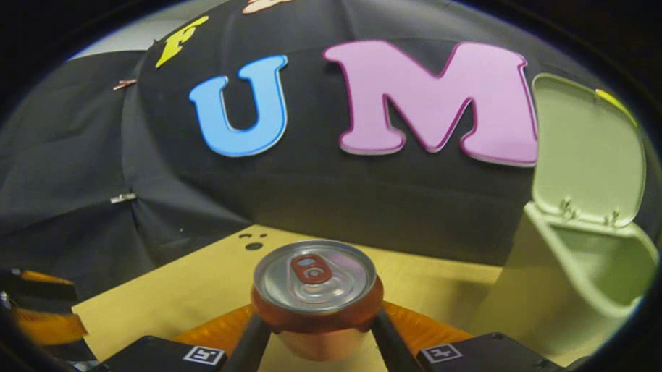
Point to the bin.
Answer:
[568,279]

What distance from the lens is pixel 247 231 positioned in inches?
29.93

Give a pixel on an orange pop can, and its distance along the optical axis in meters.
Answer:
(317, 301), 0.088 meters

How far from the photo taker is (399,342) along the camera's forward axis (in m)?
0.08

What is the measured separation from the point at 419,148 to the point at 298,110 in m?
0.24

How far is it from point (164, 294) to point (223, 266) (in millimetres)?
216

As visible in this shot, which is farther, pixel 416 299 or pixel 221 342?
pixel 416 299

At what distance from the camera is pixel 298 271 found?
104mm

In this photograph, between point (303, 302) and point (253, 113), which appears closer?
point (303, 302)

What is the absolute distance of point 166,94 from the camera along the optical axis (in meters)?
0.57

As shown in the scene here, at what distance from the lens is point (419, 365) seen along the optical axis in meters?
0.06

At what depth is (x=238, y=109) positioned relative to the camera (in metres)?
0.48

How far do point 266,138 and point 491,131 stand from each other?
0.44 m

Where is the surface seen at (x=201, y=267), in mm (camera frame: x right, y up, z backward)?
(-397, -270, -579)

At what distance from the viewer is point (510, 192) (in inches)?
12.91

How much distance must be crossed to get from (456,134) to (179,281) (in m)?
0.79

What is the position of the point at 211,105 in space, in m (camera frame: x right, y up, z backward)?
(-0.303, 0.252, -0.509)

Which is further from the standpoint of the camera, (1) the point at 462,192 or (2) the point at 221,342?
(1) the point at 462,192

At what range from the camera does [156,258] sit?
27.79 inches
